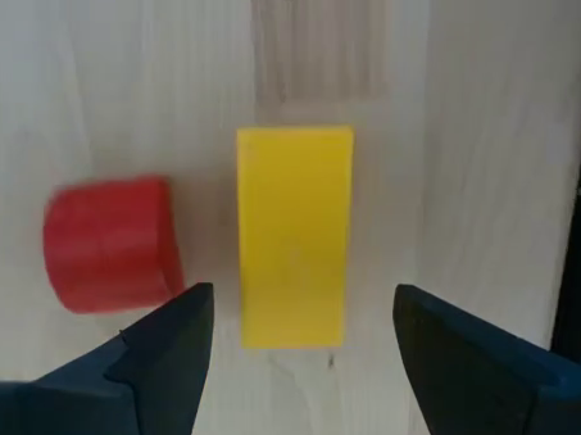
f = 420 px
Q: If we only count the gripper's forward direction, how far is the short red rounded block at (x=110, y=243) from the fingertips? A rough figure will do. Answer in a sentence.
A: The approach depth from the fingertips to the short red rounded block at (x=110, y=243) is about 1 cm.
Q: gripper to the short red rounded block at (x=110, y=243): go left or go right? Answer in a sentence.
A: The short red rounded block at (x=110, y=243) is positioned to the gripper's left.
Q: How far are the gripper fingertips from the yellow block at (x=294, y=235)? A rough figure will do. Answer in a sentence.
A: The yellow block at (x=294, y=235) is located 2 cm from the end effector's fingertips.
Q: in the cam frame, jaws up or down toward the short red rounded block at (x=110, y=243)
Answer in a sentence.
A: For the fingers to point right at the short red rounded block at (x=110, y=243), the wrist-cam view says move up.
